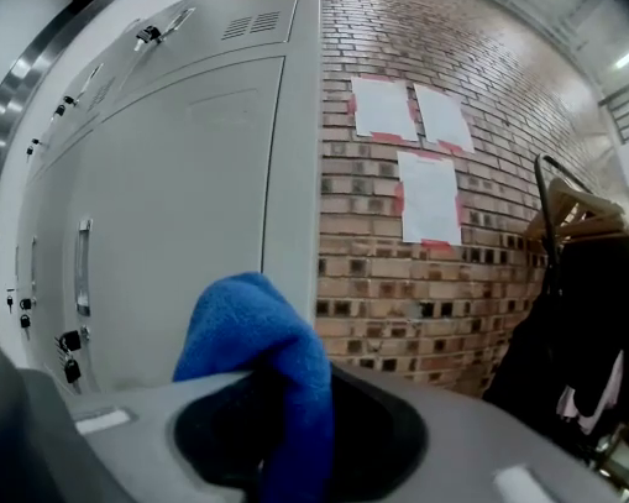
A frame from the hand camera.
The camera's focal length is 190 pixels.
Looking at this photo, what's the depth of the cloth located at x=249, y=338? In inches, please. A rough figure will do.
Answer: 3 inches
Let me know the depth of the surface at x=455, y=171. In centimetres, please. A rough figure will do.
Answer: 56 centimetres
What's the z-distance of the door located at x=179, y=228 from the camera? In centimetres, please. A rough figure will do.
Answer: 12 centimetres
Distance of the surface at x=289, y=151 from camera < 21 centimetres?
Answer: yes
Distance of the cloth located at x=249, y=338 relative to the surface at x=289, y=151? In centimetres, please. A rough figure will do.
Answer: 12 centimetres
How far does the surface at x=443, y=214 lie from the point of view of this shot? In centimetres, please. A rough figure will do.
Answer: 55 centimetres
